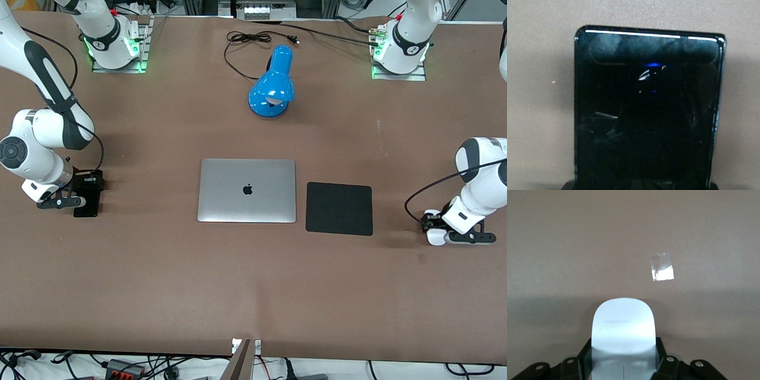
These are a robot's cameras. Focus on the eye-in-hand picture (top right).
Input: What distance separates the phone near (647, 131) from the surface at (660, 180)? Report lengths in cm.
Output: About 2.7 centimetres
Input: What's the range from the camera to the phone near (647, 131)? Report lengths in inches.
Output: About 4.9 inches
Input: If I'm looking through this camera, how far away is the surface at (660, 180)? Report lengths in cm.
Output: About 12.8 centimetres
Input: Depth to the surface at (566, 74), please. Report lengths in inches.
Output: About 5.5 inches
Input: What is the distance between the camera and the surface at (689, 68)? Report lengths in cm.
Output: About 11.5 centimetres
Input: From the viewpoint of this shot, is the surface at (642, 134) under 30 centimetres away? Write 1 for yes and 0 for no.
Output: 1
